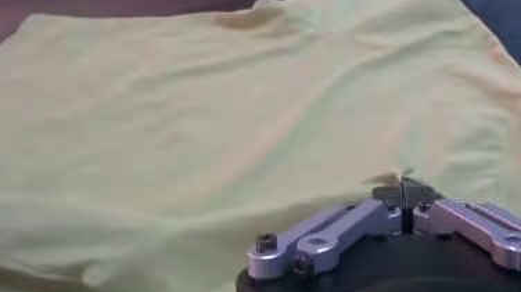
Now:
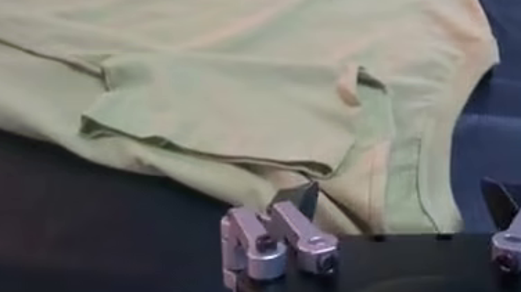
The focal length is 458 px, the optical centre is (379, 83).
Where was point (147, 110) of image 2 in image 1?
[189, 256]
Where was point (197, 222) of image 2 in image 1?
out of view
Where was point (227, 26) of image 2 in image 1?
[252, 136]
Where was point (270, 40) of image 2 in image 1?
[301, 143]
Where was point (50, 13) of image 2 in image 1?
[63, 160]
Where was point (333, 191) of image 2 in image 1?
out of view
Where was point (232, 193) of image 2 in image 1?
out of view
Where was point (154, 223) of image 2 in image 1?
out of view
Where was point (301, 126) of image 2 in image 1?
hidden
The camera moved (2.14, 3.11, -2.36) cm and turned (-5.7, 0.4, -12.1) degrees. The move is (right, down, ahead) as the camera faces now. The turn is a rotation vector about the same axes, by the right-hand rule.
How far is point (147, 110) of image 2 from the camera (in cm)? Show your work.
In image 1: (189, 256)
Lens distortion: small
Corrected for the turn = (189, 256) rotated by (5.7, -0.4, 12.1) degrees = (164, 164)
Parallax in y = 164 − 110 = 54 px
Pixels from centre = 164 − 83 = 81 px
Depth = (focal length × move down − pixels from centre × move ahead) ÷ parallax = (458 × 3.11 − 81 × (-2.36)) ÷ 54 = (1424.38 − (-191.16)) ÷ 54 = 1615.54 ÷ 54 = 29.9 cm
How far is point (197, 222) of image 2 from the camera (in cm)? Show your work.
In image 1: out of view, so can't triangulate
Depth by eye ≈ 25.3 cm
